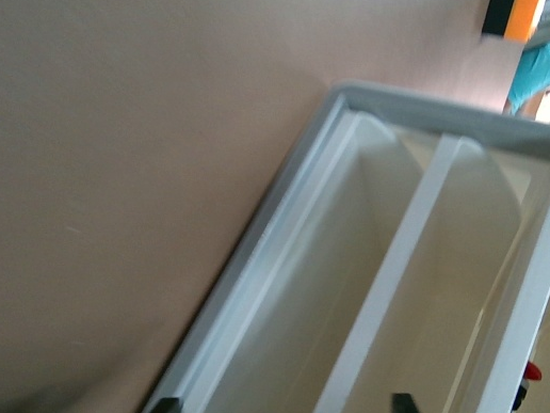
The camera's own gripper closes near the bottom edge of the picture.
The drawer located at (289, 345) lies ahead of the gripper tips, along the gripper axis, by 11.8 centimeters.
